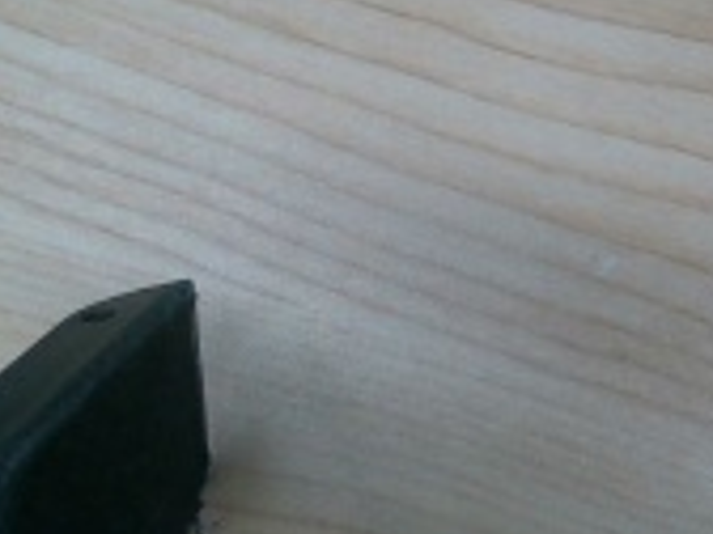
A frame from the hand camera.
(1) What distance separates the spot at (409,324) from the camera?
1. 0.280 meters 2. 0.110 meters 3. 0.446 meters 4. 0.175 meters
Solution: 2
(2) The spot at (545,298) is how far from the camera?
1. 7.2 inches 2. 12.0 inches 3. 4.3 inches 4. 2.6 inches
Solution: 3
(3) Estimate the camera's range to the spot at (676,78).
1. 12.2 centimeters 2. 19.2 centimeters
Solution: 1
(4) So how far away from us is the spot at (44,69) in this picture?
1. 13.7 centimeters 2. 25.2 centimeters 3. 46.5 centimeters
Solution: 1
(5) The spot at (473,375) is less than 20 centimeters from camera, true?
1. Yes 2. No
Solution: 1
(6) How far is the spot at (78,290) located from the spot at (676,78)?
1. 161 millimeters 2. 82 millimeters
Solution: 2
